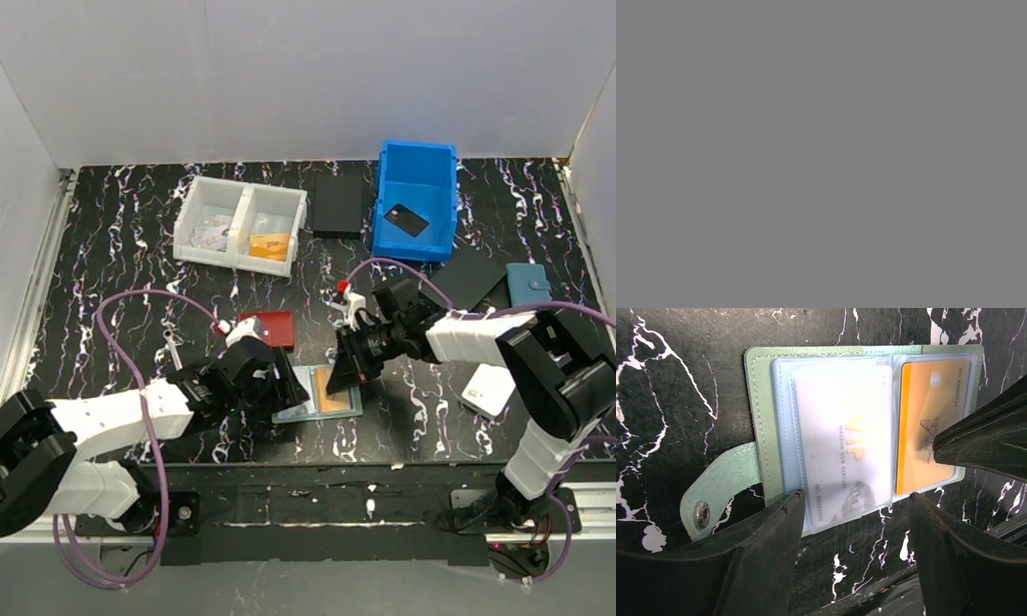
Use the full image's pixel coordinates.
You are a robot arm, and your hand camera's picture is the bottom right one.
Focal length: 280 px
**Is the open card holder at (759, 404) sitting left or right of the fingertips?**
left

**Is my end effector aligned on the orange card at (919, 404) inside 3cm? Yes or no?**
no

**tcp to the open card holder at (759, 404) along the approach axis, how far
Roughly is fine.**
0.02m

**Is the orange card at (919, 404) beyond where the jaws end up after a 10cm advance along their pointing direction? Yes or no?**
no

